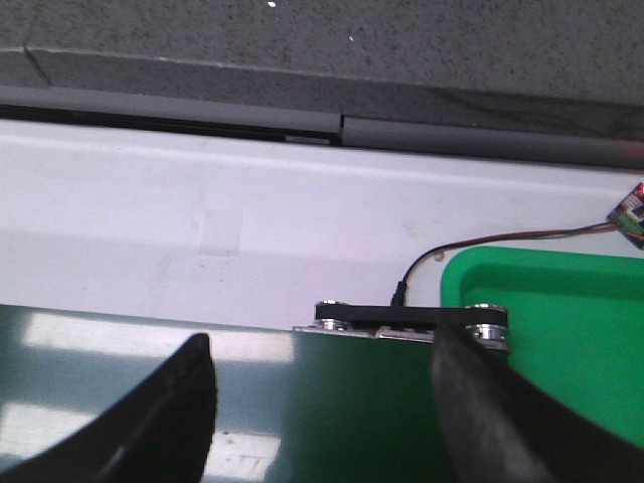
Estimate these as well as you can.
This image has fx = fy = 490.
(1) How far is the green bin @ [564, 322] from where the fingertips are (mm)?
Solution: 303 millimetres
